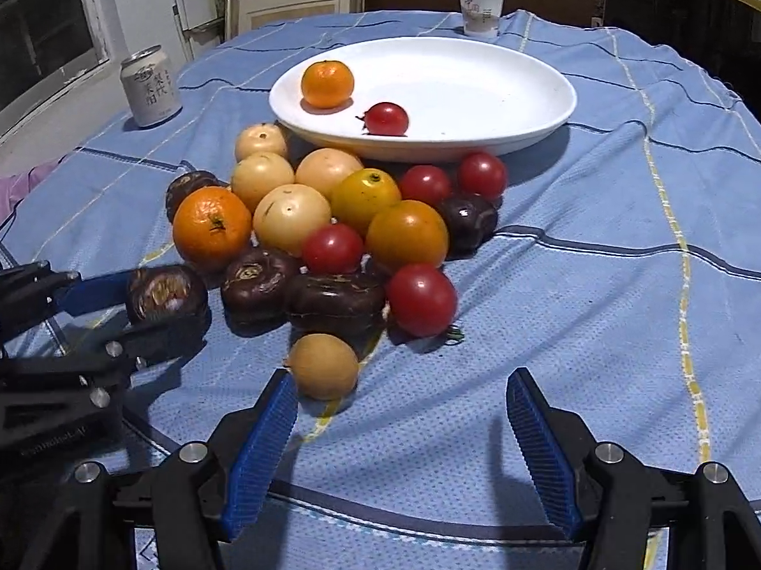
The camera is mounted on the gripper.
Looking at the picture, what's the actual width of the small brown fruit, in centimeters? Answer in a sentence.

I'd say 2.8 centimeters.

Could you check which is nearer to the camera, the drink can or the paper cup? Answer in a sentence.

The drink can is the nearer one.

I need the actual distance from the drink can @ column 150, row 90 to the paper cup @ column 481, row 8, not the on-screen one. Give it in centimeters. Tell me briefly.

Roughly 46.6 centimeters.

